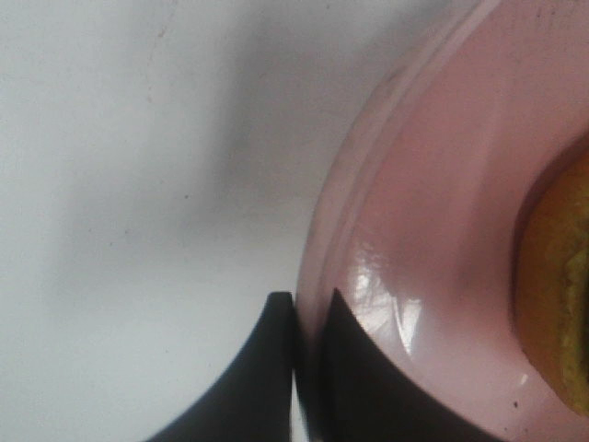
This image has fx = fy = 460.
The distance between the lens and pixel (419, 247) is 133 mm.
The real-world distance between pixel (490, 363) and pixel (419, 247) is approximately 49 mm.
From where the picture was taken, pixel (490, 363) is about 148 mm away.
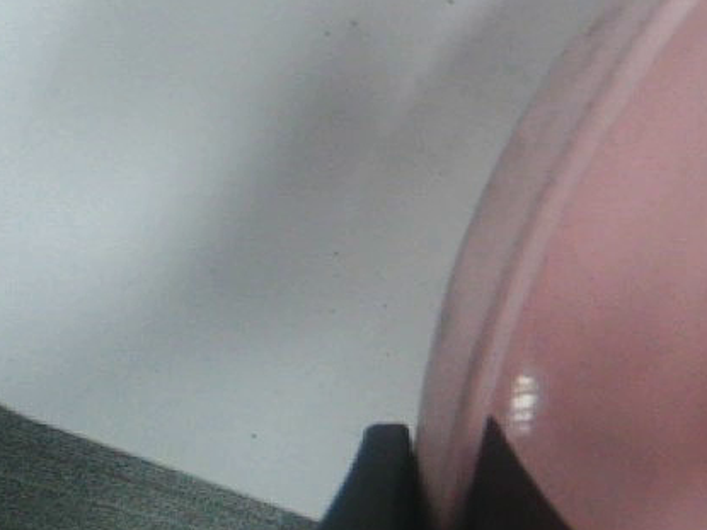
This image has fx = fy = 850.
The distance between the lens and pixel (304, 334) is 206 mm.
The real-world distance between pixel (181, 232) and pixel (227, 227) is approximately 10 mm.
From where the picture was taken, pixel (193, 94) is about 180 mm away.
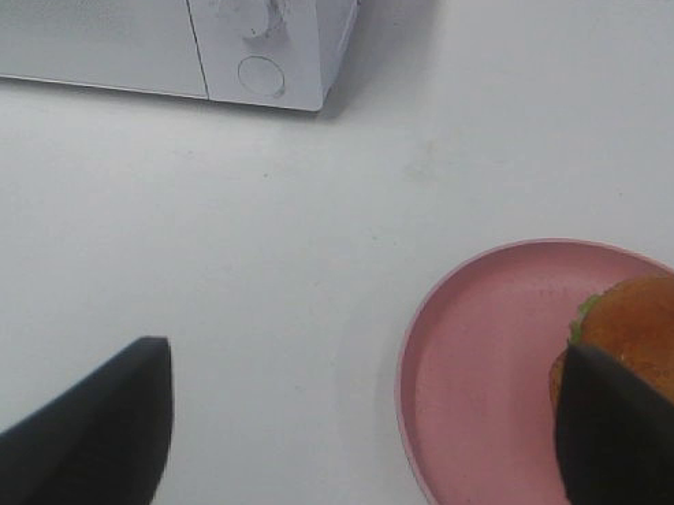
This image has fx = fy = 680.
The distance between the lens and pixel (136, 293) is 444 mm.
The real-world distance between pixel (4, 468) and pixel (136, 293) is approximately 378 mm.
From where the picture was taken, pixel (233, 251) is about 462 mm away.
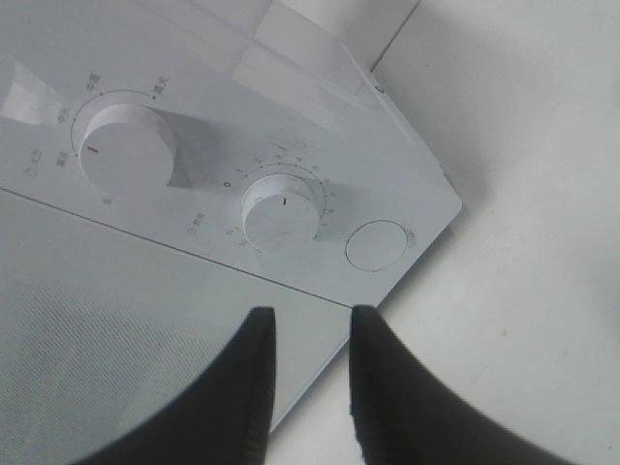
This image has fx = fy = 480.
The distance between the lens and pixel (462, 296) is 256 mm.
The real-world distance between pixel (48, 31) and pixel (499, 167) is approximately 226 mm.
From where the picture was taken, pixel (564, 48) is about 267 mm away.
